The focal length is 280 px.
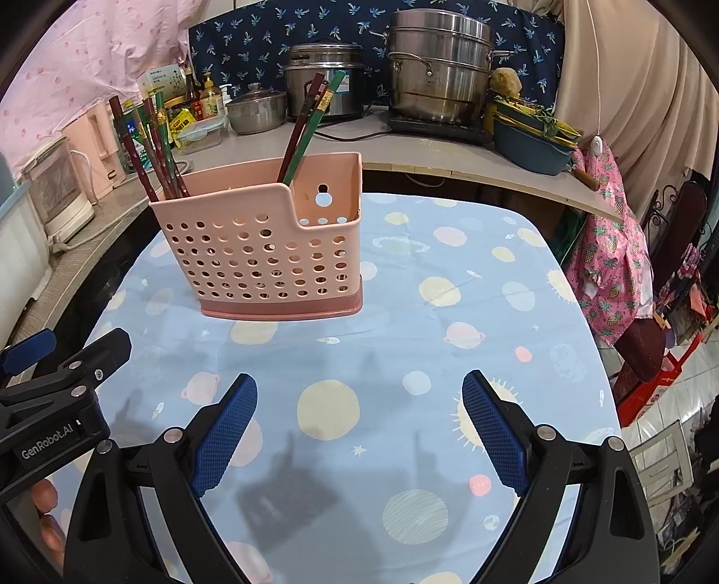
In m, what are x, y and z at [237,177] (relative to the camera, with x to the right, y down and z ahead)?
(-0.116, -0.117, 0.225)

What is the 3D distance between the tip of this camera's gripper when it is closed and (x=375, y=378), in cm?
11.1

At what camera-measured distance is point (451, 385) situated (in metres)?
0.228

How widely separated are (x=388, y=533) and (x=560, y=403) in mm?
196

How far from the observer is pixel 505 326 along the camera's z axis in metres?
0.268

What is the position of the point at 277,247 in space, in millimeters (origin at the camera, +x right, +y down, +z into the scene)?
(-68, -44, 214)

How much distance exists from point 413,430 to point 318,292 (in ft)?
0.489

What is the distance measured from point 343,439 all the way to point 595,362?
288 millimetres

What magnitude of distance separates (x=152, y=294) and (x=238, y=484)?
27.7 cm

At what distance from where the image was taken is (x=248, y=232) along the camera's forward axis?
0.660 ft

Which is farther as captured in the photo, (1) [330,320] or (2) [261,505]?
(1) [330,320]

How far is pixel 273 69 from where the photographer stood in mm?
759

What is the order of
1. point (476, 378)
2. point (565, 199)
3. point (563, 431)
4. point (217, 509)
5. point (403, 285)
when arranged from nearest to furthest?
point (476, 378)
point (217, 509)
point (563, 431)
point (403, 285)
point (565, 199)

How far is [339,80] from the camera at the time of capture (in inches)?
6.49

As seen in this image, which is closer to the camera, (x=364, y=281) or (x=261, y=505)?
(x=261, y=505)

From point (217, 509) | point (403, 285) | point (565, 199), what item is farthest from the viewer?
point (565, 199)

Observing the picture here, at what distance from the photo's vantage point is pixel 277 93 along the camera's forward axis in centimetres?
60.7

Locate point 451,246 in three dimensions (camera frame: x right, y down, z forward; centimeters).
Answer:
(12.1, -7.4, 35.6)

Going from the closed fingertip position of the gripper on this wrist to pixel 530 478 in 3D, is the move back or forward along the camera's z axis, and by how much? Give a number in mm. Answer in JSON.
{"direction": "back", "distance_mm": 75}

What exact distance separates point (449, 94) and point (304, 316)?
0.624 meters

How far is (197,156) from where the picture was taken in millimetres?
570

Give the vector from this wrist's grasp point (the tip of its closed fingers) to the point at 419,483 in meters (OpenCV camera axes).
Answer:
(0.043, 0.101, 0.046)

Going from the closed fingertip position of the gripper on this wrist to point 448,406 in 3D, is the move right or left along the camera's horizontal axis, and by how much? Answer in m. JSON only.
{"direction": "right", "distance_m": 0.073}

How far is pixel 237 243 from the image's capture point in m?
0.208

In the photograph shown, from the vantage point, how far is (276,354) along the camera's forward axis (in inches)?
9.84

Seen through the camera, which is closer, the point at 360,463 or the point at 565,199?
the point at 360,463

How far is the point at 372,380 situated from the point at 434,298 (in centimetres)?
11.7
